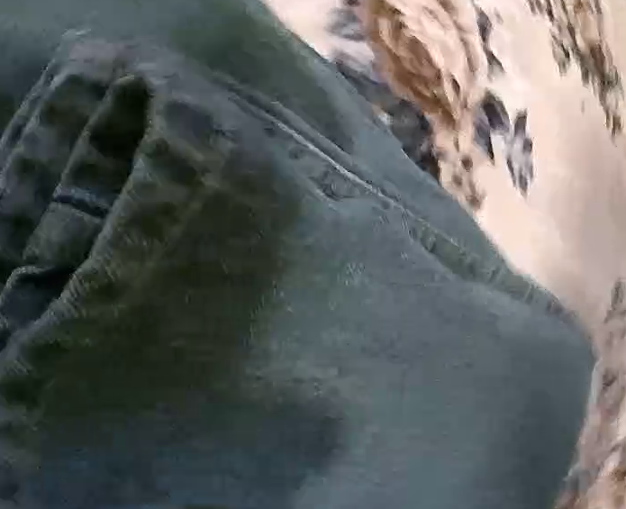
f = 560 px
**Question:** How much farther from the camera is pixel (429, 225) than pixel (52, 27)? A rough figure will do. Answer in a sentence.
**Answer:** The gap is 8 cm.

**Question:** Would you say pixel (515, 140) or pixel (23, 461) is farther from the camera? Tell me briefly.
**Answer:** pixel (515, 140)

**Question:** How far is pixel (391, 426) away from the folded blue denim pants near (67, 268)? A rough figure will do. Answer in a sentence.
**Answer:** It comes to 12 cm.

**Question:** the depth at the folded blue denim pants near (67, 268)? A rough figure will do. Tell me briefly.
**Answer:** Estimated at 10 cm.

**Question:** How distant is pixel (349, 381) from pixel (515, 140)? A rough figure will do. Tell me briefly.
**Answer:** Straight line: 21 cm.

**Question:** What depth does the camera see pixel (391, 426) at? A rough figure will do. Tell me briefly.
**Answer:** Close to 18 cm.

